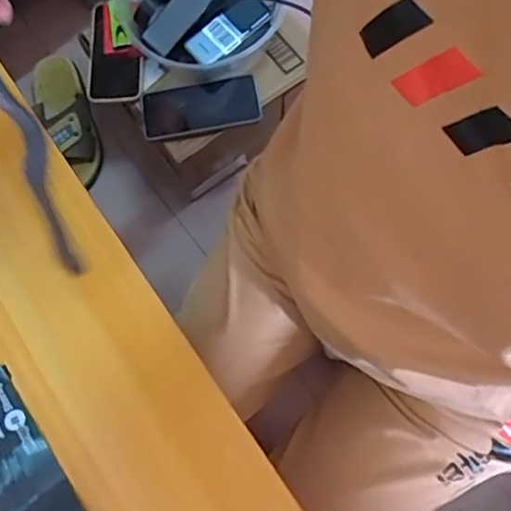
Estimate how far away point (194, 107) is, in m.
0.833
